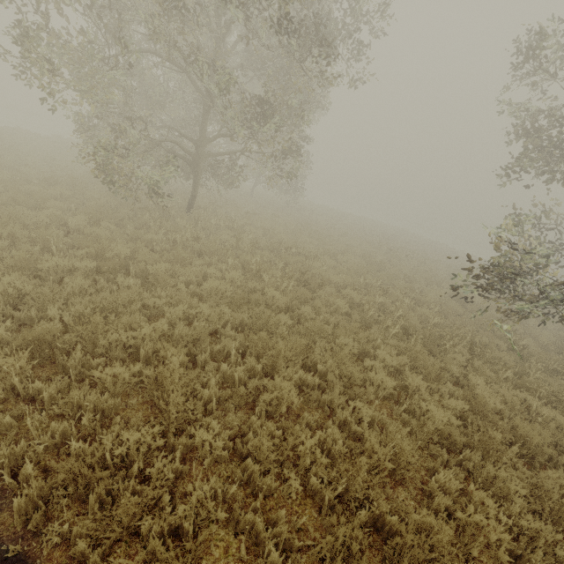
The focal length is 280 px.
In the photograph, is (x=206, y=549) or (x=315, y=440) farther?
(x=315, y=440)

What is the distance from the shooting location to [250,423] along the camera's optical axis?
4180 mm

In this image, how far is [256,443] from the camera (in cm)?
380

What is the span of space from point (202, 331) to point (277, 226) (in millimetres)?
12031

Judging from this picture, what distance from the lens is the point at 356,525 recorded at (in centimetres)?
324

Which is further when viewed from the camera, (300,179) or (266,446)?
(300,179)

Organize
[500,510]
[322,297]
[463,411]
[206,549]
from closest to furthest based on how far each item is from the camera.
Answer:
[206,549], [500,510], [463,411], [322,297]

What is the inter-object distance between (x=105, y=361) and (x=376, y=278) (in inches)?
397

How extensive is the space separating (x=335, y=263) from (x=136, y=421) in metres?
10.3

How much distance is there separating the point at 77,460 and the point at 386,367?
596 centimetres

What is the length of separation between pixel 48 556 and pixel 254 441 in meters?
2.15

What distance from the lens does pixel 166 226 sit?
10.2 m

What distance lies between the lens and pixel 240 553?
9.53ft

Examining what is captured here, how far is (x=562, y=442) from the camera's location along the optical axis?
18.7 ft

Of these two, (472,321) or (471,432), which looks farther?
(472,321)

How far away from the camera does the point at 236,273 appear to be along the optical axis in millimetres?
8047

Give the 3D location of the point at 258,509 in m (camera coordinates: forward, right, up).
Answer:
(3.26, -0.27, -2.64)

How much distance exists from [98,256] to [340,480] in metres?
7.28

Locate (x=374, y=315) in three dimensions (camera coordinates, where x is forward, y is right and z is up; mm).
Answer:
(8914, 2911, -1072)

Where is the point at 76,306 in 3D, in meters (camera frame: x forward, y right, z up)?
(5.08, -3.71, -0.44)

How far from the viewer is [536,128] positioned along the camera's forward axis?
9.84m

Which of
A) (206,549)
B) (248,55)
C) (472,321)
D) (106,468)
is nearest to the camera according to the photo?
(206,549)

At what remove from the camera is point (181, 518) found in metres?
2.81
